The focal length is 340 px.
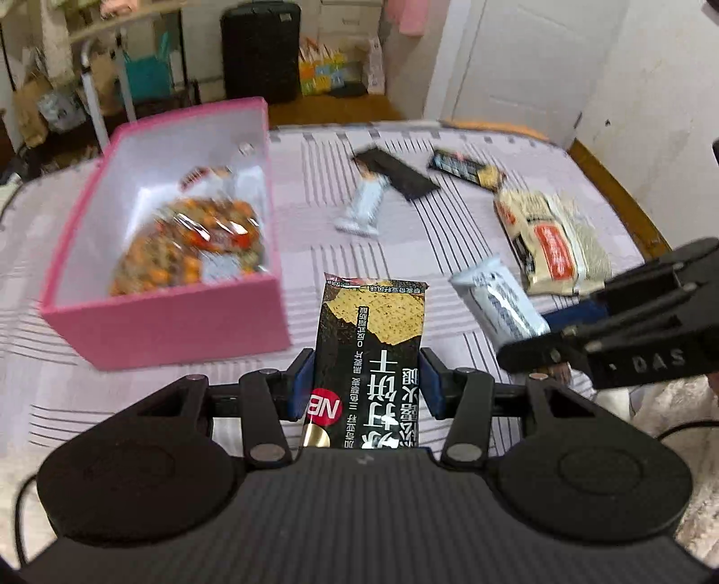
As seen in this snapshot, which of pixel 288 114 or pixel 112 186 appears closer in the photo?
pixel 112 186

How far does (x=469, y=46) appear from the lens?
1.073 metres

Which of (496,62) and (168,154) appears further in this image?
(496,62)

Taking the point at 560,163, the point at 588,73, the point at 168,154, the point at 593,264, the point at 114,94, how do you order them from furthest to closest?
the point at 588,73, the point at 114,94, the point at 560,163, the point at 168,154, the point at 593,264

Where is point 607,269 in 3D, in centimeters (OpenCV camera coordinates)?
(30.9, -1.0, 34.3)

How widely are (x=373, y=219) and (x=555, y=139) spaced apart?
5.647 ft

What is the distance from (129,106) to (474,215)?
126.7 cm

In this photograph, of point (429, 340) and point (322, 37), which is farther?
point (322, 37)

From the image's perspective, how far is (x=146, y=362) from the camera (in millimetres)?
245

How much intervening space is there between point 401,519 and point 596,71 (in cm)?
199.7

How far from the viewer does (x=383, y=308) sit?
0.143m

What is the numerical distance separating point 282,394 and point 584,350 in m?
0.103

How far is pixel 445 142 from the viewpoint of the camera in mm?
529

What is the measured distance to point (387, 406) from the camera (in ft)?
0.377

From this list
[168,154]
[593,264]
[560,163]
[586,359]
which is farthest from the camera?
[560,163]

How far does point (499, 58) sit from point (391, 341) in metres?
1.494

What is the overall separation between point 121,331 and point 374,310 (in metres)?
0.198

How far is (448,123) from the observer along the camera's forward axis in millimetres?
602

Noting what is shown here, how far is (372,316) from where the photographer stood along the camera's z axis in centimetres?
14.2

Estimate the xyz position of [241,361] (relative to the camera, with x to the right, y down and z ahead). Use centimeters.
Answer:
(-10.5, 7.3, 27.1)

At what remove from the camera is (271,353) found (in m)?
0.278

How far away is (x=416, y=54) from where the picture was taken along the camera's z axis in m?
1.241

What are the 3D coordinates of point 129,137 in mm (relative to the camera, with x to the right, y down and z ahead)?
(-300, -180, 326)
